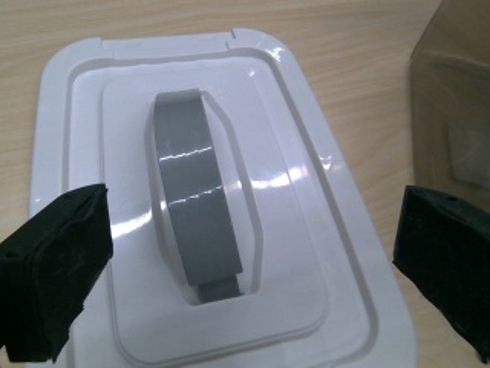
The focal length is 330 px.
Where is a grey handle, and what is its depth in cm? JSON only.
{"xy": [195, 190], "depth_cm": 14.1}
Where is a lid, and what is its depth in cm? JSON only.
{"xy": [297, 190], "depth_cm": 18.6}
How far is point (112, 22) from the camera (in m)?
0.251
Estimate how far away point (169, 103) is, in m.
0.170
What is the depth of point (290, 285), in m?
0.159
